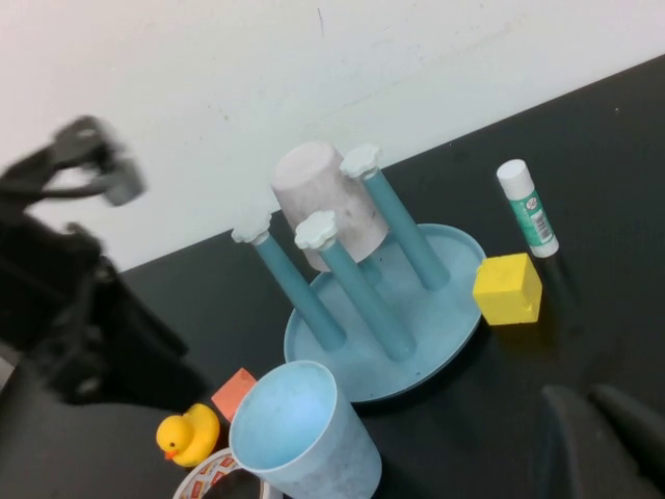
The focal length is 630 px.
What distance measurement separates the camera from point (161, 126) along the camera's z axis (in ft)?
2.053

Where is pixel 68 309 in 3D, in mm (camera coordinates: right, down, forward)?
(-111, 23, 273)

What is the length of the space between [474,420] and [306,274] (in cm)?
23.5

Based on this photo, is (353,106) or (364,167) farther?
(353,106)

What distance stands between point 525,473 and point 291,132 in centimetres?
39.6

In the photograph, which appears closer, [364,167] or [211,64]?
[364,167]

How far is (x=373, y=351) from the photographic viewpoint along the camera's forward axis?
43.9cm

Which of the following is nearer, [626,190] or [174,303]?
[626,190]

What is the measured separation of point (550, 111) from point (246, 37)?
27.3cm

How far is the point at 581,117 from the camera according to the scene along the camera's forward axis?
0.521 m

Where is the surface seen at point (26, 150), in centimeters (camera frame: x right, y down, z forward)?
(-31.1, -11.2, 66.2)

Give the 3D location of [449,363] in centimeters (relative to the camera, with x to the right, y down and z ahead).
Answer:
(8.1, 6.9, 40.6)

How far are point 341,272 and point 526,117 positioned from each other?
0.279 m

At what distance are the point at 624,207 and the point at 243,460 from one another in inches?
11.74

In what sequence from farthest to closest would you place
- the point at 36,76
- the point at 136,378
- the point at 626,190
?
the point at 36,76, the point at 626,190, the point at 136,378

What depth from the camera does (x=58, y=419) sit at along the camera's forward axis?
23.45 inches

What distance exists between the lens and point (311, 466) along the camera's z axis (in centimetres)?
32.5

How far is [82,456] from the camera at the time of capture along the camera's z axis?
53.3 cm

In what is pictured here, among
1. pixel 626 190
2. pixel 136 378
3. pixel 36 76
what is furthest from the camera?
pixel 36 76

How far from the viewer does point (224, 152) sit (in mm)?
640

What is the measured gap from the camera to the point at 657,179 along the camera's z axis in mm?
431

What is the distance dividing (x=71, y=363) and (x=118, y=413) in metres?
0.308

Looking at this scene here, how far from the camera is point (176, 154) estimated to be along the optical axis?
0.647 metres
